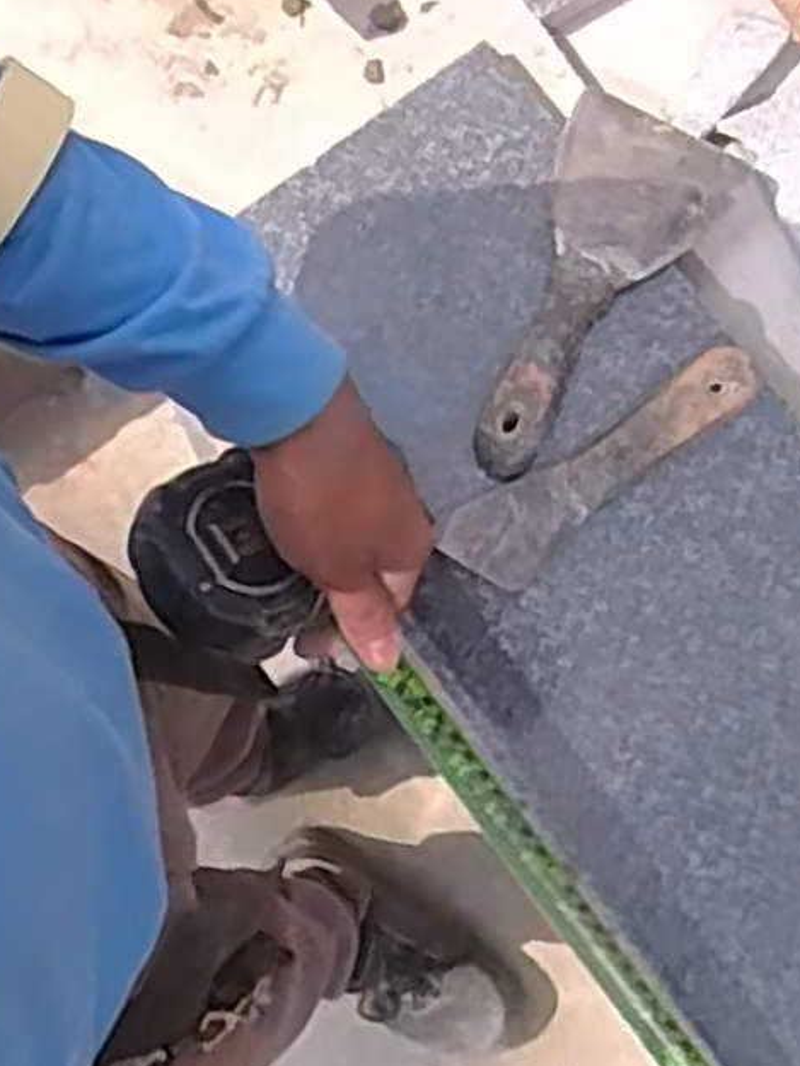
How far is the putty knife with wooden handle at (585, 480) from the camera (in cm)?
57.6
